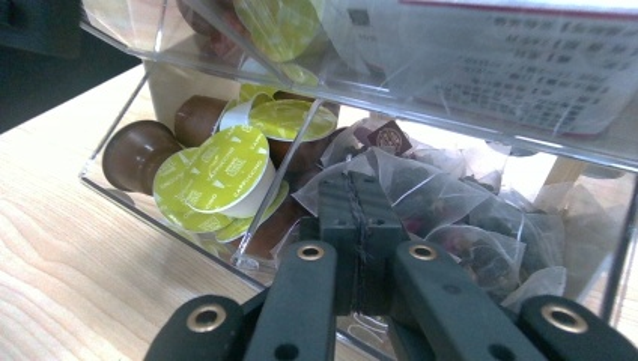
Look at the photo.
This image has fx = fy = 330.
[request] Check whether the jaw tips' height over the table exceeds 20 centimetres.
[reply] no
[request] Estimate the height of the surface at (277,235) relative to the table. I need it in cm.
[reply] Relative to the table, the height of the surface at (277,235) is 6.0 centimetres.
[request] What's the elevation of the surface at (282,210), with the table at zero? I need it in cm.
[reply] Measured up from the table, the surface at (282,210) is at 6.8 centimetres.
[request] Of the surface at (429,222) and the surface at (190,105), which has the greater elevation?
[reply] Of the surface at (429,222) and the surface at (190,105), the surface at (190,105) is higher.
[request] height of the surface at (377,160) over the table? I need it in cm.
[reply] Measured up from the table, the surface at (377,160) is at 8.4 centimetres.
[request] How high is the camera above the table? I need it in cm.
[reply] The camera is 20.0 centimetres above the table.
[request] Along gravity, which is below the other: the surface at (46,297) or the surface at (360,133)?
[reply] Of the surface at (46,297) and the surface at (360,133), the surface at (46,297) is lower.
